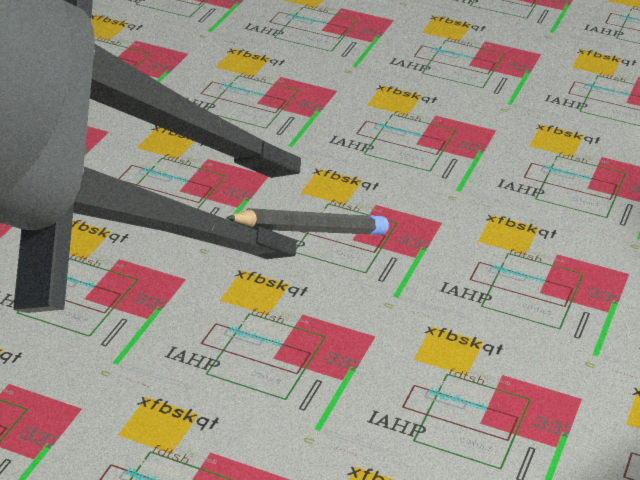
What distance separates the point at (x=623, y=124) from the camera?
Around 88.0 in.

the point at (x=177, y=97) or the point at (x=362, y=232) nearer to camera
The point at (x=177, y=97).

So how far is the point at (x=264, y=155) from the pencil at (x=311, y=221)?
Around 1.4 in.

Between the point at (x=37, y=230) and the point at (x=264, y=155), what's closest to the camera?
The point at (x=37, y=230).

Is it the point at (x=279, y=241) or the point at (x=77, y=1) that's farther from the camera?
The point at (x=279, y=241).

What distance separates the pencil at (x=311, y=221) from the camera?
Around 18.6 in.

